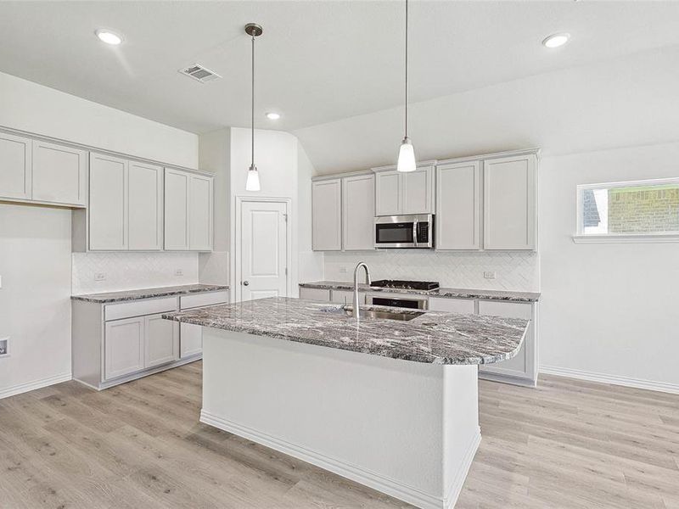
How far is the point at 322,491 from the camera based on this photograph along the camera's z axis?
2.19m

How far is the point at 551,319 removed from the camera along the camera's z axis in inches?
172

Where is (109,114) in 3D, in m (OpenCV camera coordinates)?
(-2.55, -1.55, 4.22)

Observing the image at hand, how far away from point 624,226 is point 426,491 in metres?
3.54

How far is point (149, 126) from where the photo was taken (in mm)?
4650

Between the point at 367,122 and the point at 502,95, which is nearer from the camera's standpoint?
the point at 502,95

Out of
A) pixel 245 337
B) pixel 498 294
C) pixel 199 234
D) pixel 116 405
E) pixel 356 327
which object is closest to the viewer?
pixel 356 327

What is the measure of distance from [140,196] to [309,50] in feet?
8.04

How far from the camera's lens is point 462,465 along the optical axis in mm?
2295

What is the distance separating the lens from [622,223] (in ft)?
13.4

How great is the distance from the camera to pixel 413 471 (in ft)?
6.84

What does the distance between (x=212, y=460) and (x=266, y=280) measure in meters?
2.77

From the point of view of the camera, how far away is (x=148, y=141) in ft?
15.2

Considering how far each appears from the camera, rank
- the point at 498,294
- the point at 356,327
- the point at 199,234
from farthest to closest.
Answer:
the point at 199,234
the point at 498,294
the point at 356,327

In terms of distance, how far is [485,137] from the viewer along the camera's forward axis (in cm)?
435

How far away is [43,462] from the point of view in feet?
7.94

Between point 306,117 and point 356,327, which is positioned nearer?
point 356,327

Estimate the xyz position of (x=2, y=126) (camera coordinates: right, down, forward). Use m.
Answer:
(-2.79, -1.06, 3.13)

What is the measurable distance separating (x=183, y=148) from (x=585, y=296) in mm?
5103

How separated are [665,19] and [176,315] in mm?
3858

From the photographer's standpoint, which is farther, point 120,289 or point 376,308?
point 120,289

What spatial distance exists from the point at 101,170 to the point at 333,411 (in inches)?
130

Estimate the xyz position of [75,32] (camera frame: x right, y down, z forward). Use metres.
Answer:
(-1.92, -1.61, 2.75)
